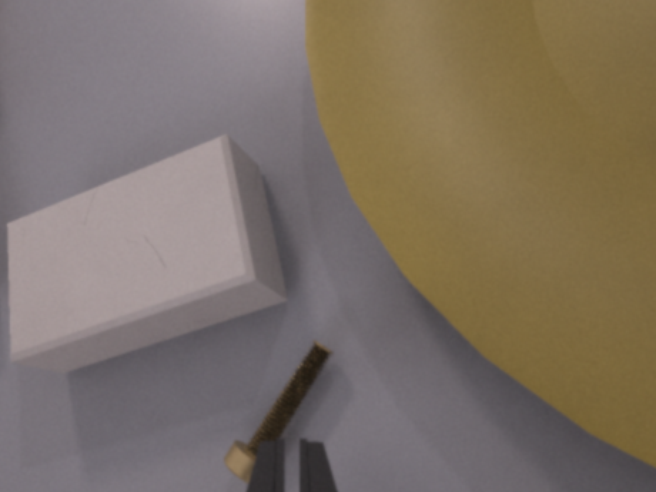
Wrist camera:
1. Please report the distance between the lens and the block at (143,260).
a) 25 cm
b) 14 cm
b)
2. What is the depth value of the bolt at (278,412)?
a) 13 cm
b) 19 cm
a)
3. Depth reading at the spot at pixel (107,216)?
a) 14 cm
b) 7 cm
c) 3 cm
a)
4. Distance of the spot at pixel (194,166) from the lens?
a) 10 cm
b) 14 cm
b)
5. Determine whether the spot at pixel (478,39) is positioned at a distance of less than 8.4 cm from the camera.
a) No
b) Yes
a)
6. What depth does the camera see the spot at pixel (174,408) at?
a) 23 cm
b) 15 cm
b)
7. Estimate the camera's range to the spot at pixel (437,186).
a) 6 cm
b) 28 cm
c) 13 cm
c)
